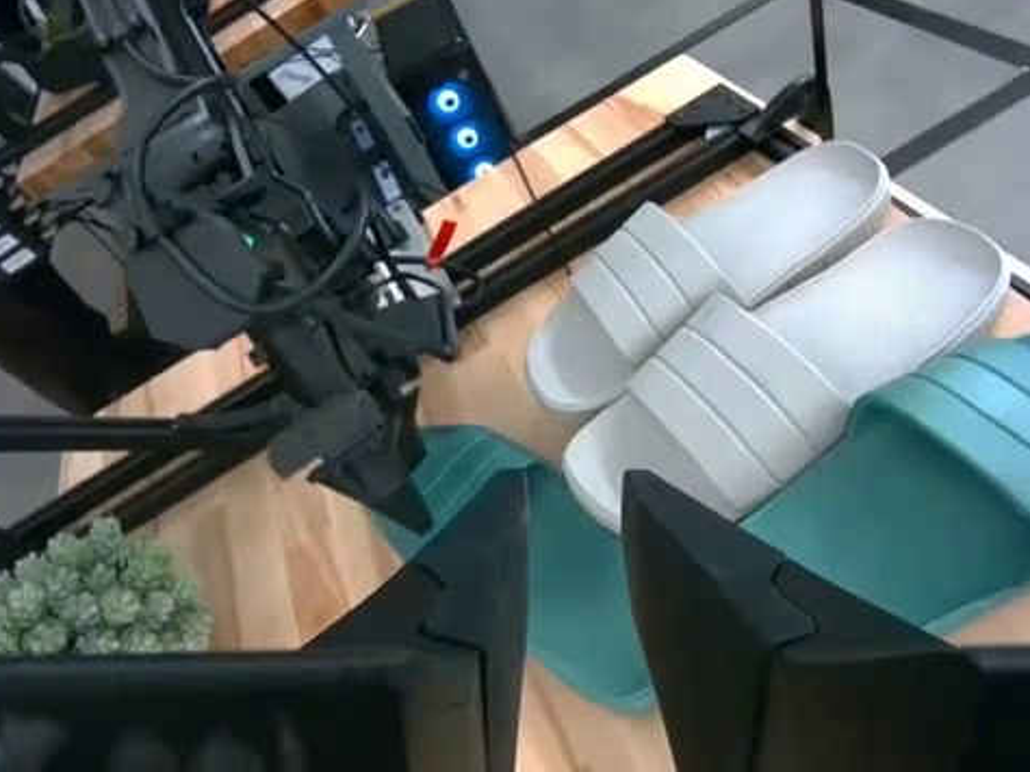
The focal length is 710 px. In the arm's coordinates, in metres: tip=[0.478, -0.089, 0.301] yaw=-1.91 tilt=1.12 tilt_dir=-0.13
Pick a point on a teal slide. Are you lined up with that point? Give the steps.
Teal slide: at (1020, 456)
Spot straight below the gripper: below the image
Gap right in the image ≈ 0.118 m
Gap up in the image ≈ 0.098 m
Image right, in the arm's axes = (cos(yaw), sin(yaw)) = (cos(-1.91), sin(-1.91)) = (-0.333, -0.943)
Image up, in the arm's axes = (-sin(yaw), cos(yaw)) = (0.943, -0.333)
Move = gap right * image right + gap up * image up = 0.118 * (-0.333, -0.943) + 0.098 * (0.943, -0.333) = (0.053, -0.144) m
Target = tip + move = (0.478, -0.089) + (0.053, -0.144) = (0.531, -0.233) m
Length of the move = sqrt(0.053^2 + (-0.144)^2) = 0.153 m
Lined up (within 0.02 m)? 0.153 >= 0.02, so no
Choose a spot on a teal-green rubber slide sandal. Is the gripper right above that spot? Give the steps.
Teal-green rubber slide sandal: at (582, 638)
Spot straight below the gripper: below the image
Gap right in the image ≈ -0.095 m
Gap up in the image ≈ 0.088 m
Image right, in the arm's axes = (cos(yaw), sin(yaw)) = (cos(-1.91), sin(-1.91)) = (-0.333, -0.943)
Image up, in the arm's axes = (-sin(yaw), cos(yaw)) = (0.943, -0.333)
Move = gap right * image right + gap up * image up = -0.095 * (-0.333, -0.943) + 0.088 * (0.943, -0.333) = (0.115, 0.060) m
Target = tip + move = (0.478, -0.089) + (0.115, 0.060) = (0.593, -0.029) m
Length of the move = sqrt(0.115^2 + 0.060^2) = 0.130 m
Lined up (within 0.02 m)? 0.130 >= 0.02, so no
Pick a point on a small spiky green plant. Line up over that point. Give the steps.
Small spiky green plant: at (96, 597)
Spot straight below the gripper: below the image
Gap right in the image ≈ -0.360 m
Gap up in the image ≈ 0.114 m
Image right, in the arm's axes = (cos(yaw), sin(yaw)) = (cos(-1.91), sin(-1.91)) = (-0.333, -0.943)
Image up, in the arm's axes = (-sin(yaw), cos(yaw)) = (0.943, -0.333)
Move = gap right * image right + gap up * image up = -0.360 * (-0.333, -0.943) + 0.114 * (0.943, -0.333) = (0.227, 0.302) m
Target = tip + move = (0.478, -0.089) + (0.227, 0.302) = (0.705, 0.213) m
Length of the move = sqrt(0.227^2 + 0.302^2) = 0.378 m
Lined up before moving (within 0.02 m)? 0.378 >= 0.02, so no
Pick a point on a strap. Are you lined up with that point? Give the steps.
Strap: at (751, 410)
Spot straight below the gripper: below the image
Gap right in the image ≈ 0.024 m
Gap up in the image ≈ 0.154 m
Image right, in the arm's axes = (cos(yaw), sin(yaw)) = (cos(-1.91), sin(-1.91)) = (-0.333, -0.943)
Image up, in the arm's axes = (-sin(yaw), cos(yaw)) = (0.943, -0.333)
Move = gap right * image right + gap up * image up = 0.024 * (-0.333, -0.943) + 0.154 * (0.943, -0.333) = (0.137, -0.074) m
Target = tip + move = (0.478, -0.089) + (0.137, -0.074) = (0.615, -0.163) m
Length of the move = sqrt(0.137^2 + (-0.074)^2) = 0.156 m
Lined up (within 0.02 m)? 0.156 >= 0.02, so no
